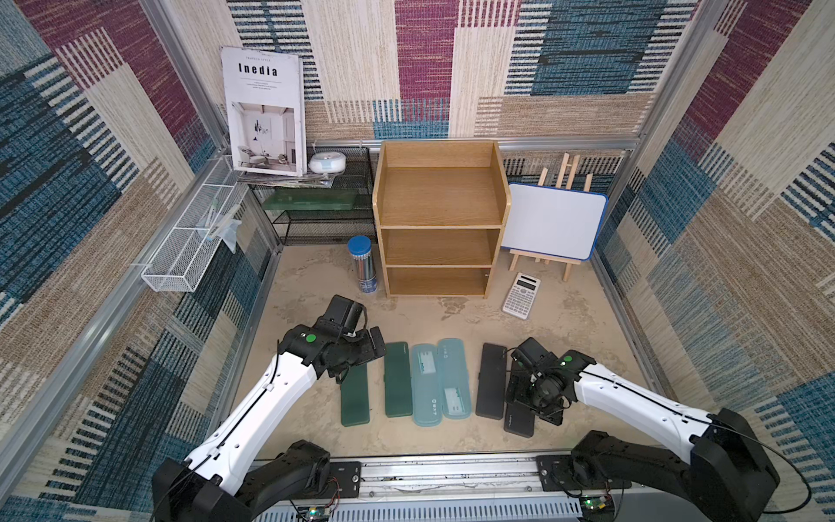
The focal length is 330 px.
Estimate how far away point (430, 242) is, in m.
1.004
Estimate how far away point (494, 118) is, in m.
0.923
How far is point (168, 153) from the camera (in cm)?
75.5
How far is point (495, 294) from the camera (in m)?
1.071
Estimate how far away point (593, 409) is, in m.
0.852
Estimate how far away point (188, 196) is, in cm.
79.0
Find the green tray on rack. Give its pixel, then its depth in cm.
(282, 199), 100.8 cm
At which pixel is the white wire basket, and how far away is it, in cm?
(175, 266), 70.8 cm
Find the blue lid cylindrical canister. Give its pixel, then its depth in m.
(359, 247), 0.938 m
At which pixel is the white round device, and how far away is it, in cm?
(323, 162), 87.5 cm
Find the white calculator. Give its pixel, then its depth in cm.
(520, 300), 104.2 cm
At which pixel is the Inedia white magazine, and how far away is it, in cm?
(267, 108), 79.5 cm
